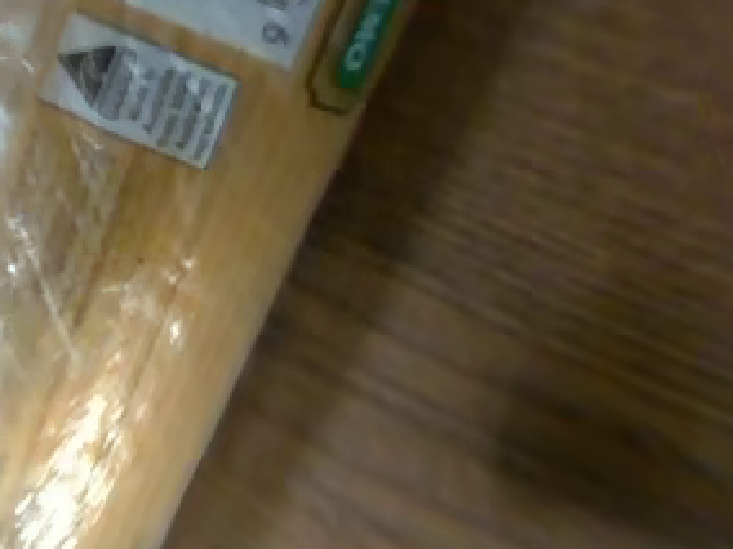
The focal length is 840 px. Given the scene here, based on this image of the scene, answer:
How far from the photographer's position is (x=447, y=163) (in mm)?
116

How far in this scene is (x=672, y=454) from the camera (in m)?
0.11

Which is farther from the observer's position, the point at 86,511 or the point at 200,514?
the point at 200,514

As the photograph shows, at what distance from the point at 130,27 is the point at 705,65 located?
0.218ft

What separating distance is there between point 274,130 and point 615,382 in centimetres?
5.3

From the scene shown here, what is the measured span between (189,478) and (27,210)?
1.86 inches

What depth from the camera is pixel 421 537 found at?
0.12 metres

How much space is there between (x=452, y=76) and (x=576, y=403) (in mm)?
45

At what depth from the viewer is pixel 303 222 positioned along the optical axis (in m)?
0.11

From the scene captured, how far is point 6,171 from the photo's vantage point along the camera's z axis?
0.10m

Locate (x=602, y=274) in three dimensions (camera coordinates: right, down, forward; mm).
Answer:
(28, 0, 112)

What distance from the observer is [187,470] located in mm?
118

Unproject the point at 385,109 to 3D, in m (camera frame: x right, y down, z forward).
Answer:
(0.002, -0.022, 0.118)

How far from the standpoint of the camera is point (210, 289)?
10.4 cm

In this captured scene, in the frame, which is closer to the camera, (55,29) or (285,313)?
(55,29)

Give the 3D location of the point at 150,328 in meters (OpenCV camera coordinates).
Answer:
(-0.027, 0.007, 0.104)

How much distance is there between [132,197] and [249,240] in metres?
0.01

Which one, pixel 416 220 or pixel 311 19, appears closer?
pixel 311 19

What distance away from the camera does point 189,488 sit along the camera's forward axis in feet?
0.43

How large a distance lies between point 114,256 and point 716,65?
0.07 metres

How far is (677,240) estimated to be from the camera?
109 millimetres
